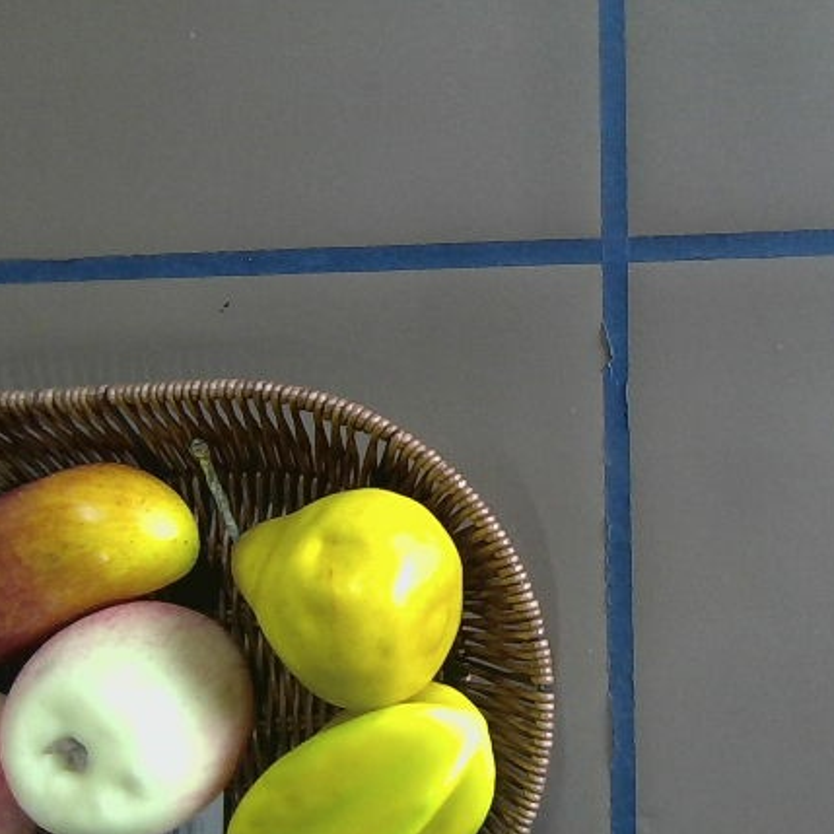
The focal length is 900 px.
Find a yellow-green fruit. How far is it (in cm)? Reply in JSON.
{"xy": [348, 582], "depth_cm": 28.3}
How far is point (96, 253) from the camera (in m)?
0.37
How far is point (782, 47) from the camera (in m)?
0.35
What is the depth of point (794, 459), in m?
0.35
